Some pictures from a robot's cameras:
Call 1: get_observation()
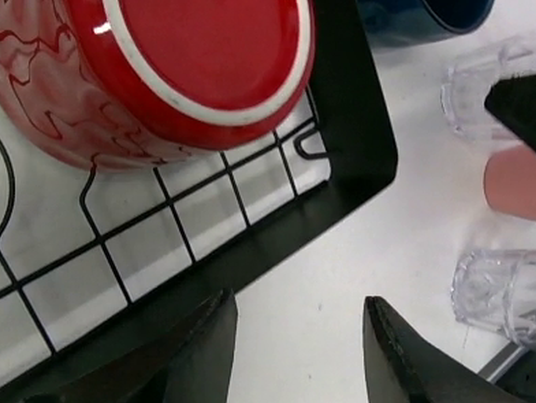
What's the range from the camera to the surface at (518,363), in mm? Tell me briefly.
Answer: About 475 mm.
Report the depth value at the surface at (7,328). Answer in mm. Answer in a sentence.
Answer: That's 228 mm.
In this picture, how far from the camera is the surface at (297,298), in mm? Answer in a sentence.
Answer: It's about 324 mm away.
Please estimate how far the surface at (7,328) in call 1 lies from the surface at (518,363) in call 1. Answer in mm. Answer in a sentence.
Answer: That's roughly 435 mm.
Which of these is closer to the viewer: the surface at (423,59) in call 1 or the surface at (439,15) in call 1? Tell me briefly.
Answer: The surface at (439,15) in call 1, it seems.
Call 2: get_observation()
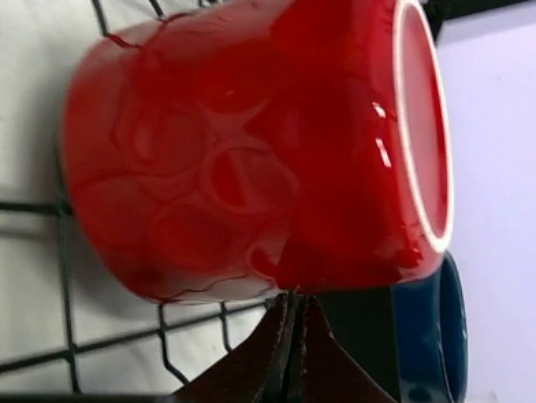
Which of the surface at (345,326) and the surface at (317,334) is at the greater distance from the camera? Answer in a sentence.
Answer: That's the surface at (345,326).
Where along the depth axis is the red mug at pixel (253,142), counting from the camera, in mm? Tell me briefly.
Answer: Somewhere near 118 mm.
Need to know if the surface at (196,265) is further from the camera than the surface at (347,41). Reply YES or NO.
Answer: YES.
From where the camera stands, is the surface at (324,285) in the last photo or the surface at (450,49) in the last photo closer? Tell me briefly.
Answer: Closer: the surface at (324,285) in the last photo
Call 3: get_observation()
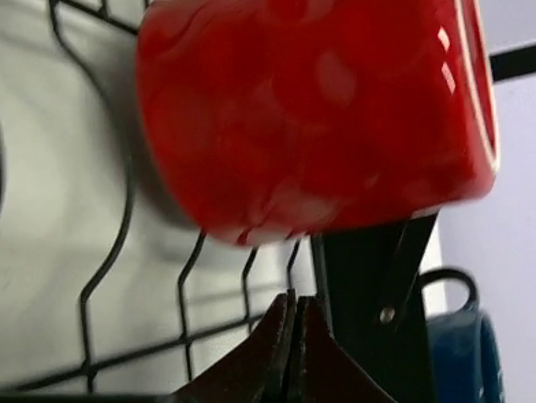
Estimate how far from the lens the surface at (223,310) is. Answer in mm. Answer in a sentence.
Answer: It's 205 mm away.
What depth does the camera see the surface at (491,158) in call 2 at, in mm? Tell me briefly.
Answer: Roughly 657 mm from the viewpoint.
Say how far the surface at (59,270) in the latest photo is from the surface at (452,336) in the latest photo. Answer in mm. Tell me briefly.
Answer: Somewhere around 193 mm.
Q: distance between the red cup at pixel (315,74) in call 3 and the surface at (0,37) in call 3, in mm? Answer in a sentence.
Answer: They're about 79 mm apart.
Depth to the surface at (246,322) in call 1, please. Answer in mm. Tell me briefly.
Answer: Roughly 301 mm.
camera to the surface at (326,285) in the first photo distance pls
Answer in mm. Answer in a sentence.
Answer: It's roughly 338 mm from the lens.
